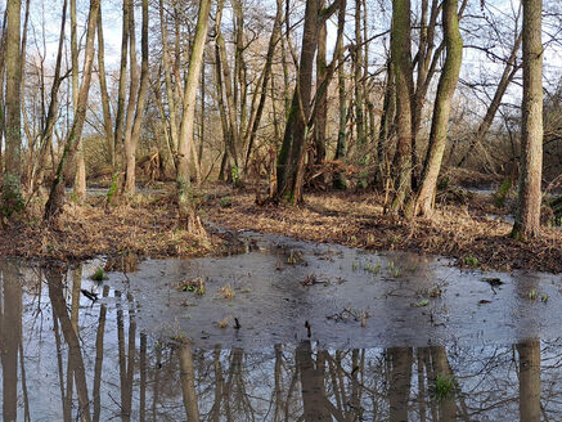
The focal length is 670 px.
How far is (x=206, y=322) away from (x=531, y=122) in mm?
5954

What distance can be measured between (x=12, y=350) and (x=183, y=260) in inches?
165

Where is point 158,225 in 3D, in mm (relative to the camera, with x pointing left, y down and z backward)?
(2162, 259, -11656)

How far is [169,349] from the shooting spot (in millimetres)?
5113

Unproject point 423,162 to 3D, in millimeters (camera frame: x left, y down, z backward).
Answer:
(-2449, -858, -12327)

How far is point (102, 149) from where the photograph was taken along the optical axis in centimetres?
3588

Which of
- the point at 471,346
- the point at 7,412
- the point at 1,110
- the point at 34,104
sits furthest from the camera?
the point at 34,104

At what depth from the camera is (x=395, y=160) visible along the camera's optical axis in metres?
12.7

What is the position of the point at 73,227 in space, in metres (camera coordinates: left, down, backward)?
(3.45, 0.27, -10.85)

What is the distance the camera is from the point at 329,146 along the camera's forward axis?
27.5 m

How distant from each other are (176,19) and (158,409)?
1898 cm

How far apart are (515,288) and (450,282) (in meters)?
0.65

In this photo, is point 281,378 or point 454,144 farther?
point 454,144

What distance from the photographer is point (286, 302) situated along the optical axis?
264 inches

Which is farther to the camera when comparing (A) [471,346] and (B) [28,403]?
(A) [471,346]

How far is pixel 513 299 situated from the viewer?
7214 mm

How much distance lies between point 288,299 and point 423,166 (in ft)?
19.2

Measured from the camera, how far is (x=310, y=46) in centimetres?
1357

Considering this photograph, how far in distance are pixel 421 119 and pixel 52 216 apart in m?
7.45

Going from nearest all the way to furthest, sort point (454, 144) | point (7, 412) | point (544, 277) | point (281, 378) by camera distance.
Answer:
point (7, 412) → point (281, 378) → point (544, 277) → point (454, 144)

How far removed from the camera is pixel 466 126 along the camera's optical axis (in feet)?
55.6

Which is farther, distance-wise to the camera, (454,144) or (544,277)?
(454,144)

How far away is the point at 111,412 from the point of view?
3851 mm
